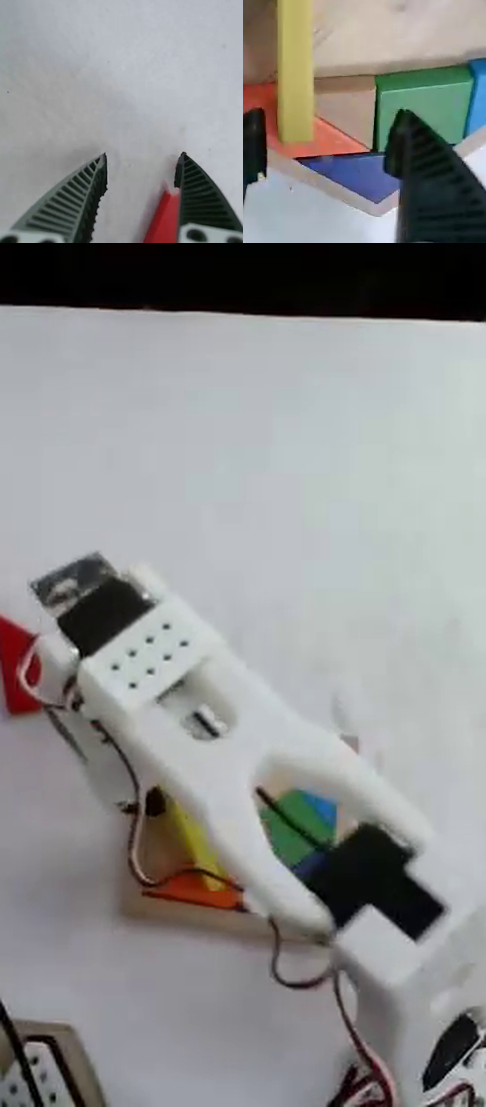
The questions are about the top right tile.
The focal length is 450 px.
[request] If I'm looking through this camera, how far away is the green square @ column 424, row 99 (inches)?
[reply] ~6.8in
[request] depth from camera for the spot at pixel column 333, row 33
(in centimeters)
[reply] ~15.7cm
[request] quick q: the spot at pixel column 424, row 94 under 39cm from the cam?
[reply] yep
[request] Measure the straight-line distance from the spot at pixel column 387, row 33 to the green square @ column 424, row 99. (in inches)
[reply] ~1.2in
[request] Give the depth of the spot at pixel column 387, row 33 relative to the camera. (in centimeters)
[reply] ~16.0cm
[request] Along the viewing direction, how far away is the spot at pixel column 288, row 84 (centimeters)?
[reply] ~10.4cm
